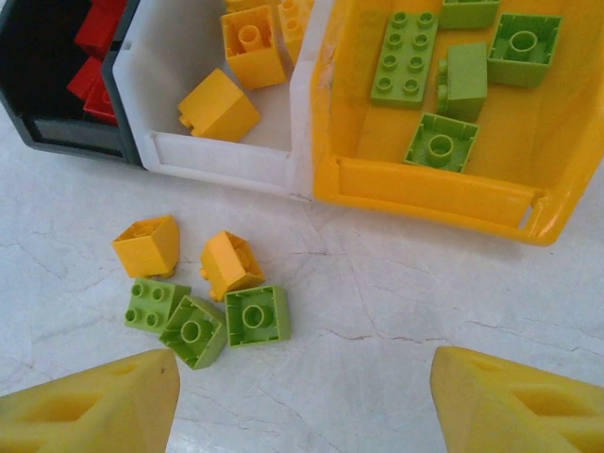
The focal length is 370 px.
[request] Give me the depth of the table at pixel (425,312). Answer in millimeters. Format: JSON
[reply] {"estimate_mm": 207}
[request] Give me the depth of the spot at pixel (528,421). Answer in millimeters. Format: JSON
[reply] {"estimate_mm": 58}
[request] Give me the depth of the spot at pixel (504,40). Answer in millimeters. Format: JSON
[reply] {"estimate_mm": 213}
[request] Give me the depth of the spot at pixel (411,27). Answer in millimeters. Format: JSON
[reply] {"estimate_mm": 236}
[request] Give me the depth of the spot at pixel (400,293). Answer in millimeters. Format: JSON
[reply] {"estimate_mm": 213}
[request] Give me the depth of the spot at pixel (283,125). Answer in millimeters. Format: JSON
[reply] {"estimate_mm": 259}
